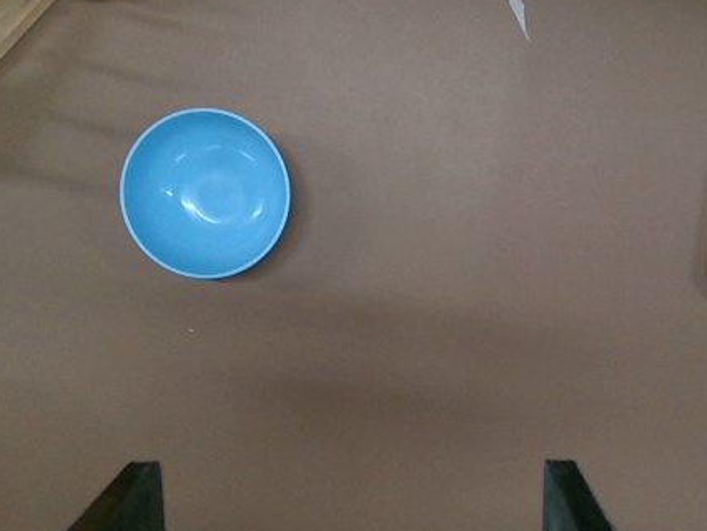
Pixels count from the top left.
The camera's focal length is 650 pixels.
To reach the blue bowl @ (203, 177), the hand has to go left.
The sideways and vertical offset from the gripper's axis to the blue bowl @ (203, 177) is 6.0 in left and 2.9 in up.
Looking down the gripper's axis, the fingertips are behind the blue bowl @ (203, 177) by 15.2 in.
